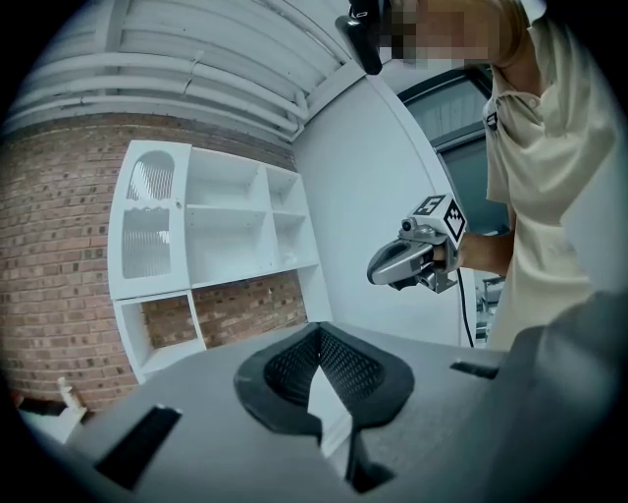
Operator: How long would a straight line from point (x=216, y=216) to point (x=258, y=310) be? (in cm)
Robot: 64.0 cm
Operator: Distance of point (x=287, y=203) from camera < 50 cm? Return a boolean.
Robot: false
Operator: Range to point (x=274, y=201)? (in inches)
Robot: 43.2 in
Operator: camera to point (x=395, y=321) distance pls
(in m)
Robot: 0.913 m
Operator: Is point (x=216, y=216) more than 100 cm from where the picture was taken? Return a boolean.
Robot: false
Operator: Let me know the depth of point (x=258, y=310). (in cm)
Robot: 91.2 cm
